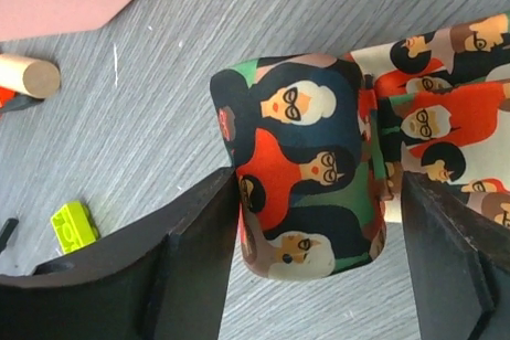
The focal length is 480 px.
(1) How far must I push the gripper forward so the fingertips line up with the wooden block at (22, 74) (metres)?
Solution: 0.129
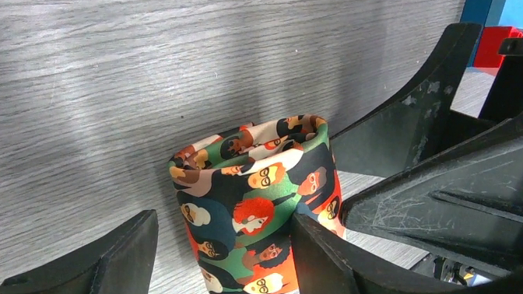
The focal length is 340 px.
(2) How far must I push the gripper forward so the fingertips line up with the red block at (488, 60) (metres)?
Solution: 0.166
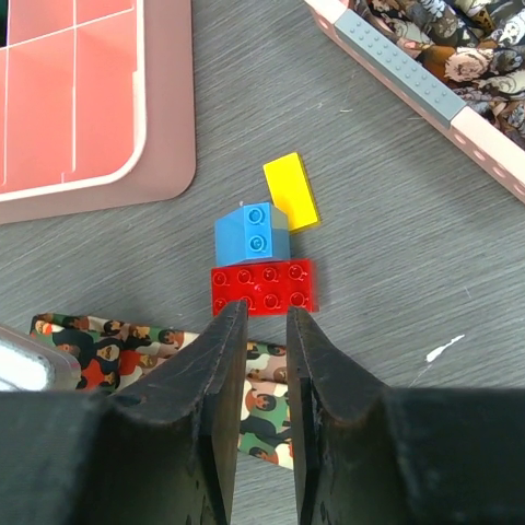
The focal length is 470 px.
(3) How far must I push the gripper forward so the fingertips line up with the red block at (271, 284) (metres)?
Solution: 0.088
